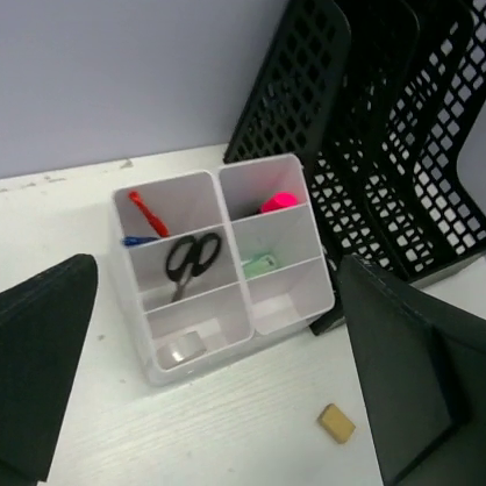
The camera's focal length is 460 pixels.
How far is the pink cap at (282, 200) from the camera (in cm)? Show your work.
Physical span ~ 3.5 cm
Edges: (262, 205), (295, 197)
Span in pixels = sqrt((295 - 262)**2 + (205 - 197)**2) = 34 px
Distance from the camera = focal length * physical span / span in pixels = 460 * 3.5 / 34 = 47.4 cm
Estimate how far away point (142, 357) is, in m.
0.43
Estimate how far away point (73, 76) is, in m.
0.42
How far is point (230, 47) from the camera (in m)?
0.47
